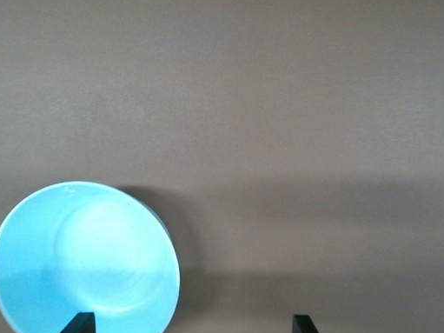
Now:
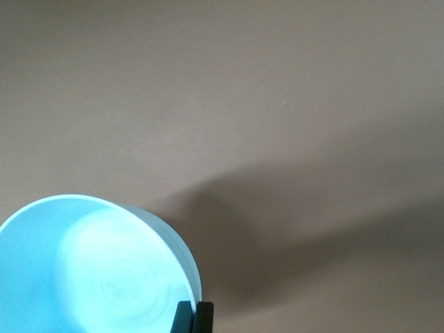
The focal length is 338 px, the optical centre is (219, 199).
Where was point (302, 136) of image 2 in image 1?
out of view
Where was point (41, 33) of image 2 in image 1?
out of view
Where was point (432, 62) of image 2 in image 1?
[49, 146]
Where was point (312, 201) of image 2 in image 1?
out of view
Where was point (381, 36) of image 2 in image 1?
[13, 101]
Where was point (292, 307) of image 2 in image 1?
out of view
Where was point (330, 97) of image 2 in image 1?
out of view
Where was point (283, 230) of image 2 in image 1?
out of view
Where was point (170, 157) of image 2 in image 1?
out of view
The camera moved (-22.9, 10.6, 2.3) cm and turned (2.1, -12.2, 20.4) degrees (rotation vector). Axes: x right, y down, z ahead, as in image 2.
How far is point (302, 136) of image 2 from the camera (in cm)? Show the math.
In image 1: out of view, so can't triangulate
Estimated depth ≈ 26.8 cm
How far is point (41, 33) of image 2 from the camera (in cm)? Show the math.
In image 1: out of view, so can't triangulate
Estimated depth ≈ 29.9 cm
